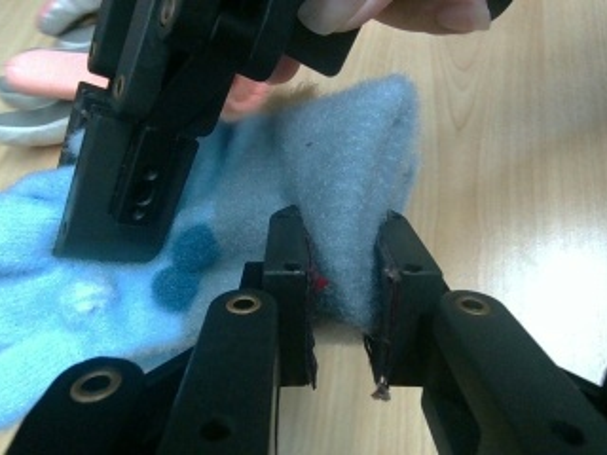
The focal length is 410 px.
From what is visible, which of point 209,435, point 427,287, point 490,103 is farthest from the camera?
point 490,103

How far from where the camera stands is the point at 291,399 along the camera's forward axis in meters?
0.199

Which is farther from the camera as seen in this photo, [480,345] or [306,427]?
[306,427]

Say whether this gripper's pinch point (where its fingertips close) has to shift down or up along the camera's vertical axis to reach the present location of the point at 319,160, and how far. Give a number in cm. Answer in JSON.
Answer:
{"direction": "up", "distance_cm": 2.3}

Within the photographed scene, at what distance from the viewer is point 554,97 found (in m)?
0.237

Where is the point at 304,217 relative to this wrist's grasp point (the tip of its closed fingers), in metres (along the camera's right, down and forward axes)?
(-0.007, -0.010, -0.019)

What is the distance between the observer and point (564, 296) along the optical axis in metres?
0.193

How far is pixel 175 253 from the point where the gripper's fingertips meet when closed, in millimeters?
46

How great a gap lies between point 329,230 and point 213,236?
41mm

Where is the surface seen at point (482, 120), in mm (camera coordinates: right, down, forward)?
(104, -62, 240)

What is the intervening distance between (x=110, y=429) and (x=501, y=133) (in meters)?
0.243

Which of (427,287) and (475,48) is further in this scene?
(475,48)

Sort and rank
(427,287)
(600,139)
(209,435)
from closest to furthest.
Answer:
(209,435) → (427,287) → (600,139)

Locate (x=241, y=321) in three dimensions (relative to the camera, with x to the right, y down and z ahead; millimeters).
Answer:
(-9, 14, 61)

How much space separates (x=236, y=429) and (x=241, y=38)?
0.239ft

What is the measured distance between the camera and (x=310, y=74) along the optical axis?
281mm

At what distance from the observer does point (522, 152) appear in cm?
22.7

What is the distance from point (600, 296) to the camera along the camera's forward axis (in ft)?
0.623

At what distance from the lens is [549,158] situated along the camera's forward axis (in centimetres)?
22.2

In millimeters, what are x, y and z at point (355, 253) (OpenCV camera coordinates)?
(11, 5, 87)

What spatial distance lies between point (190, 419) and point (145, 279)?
0.300ft

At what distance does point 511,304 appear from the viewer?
196 mm

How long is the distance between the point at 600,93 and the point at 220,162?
22.4 centimetres

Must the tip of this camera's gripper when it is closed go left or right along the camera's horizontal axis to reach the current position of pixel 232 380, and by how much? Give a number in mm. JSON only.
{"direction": "left", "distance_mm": 16}

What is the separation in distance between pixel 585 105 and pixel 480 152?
63 mm

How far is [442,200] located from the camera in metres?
0.225

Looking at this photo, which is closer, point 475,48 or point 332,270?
point 332,270
